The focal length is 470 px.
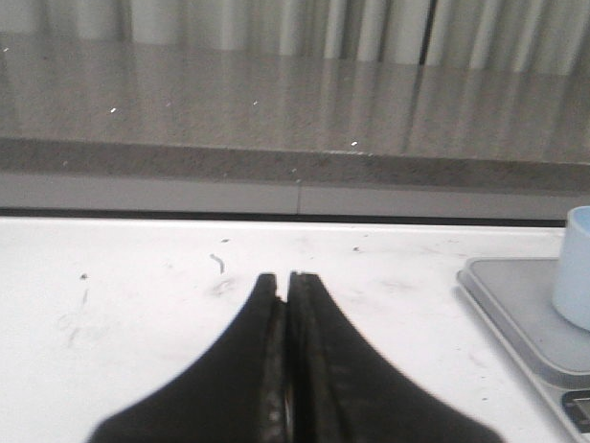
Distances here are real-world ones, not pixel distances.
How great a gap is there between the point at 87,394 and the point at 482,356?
30.7 centimetres

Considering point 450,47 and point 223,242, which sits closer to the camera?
point 223,242

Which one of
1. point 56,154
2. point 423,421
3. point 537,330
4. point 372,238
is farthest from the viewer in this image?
point 372,238

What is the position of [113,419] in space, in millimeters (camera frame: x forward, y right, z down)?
(61, -23, 25)

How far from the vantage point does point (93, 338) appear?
0.38 meters

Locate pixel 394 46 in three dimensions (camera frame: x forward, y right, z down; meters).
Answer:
(1.146, 0.244, -0.431)

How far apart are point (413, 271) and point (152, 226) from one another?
29.4cm

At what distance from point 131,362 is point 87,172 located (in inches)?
9.65

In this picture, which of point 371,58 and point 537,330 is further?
point 371,58

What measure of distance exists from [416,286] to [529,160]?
232mm

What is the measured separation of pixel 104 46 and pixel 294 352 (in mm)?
1043

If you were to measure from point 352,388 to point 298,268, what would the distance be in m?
0.42

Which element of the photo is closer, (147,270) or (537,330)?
(537,330)

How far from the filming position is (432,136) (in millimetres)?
624

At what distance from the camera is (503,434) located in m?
0.34

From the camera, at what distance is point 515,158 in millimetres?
574

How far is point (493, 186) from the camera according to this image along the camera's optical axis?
585 mm

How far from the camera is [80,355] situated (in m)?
0.36

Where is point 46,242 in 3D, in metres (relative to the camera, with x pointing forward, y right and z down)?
(0.487, -0.256, 0.021)

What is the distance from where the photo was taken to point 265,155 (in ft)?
1.73

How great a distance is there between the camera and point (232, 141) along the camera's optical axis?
1.758ft

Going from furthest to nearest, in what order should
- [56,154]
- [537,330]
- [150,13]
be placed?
[150,13]
[56,154]
[537,330]

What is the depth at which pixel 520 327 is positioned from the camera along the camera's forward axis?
0.38m
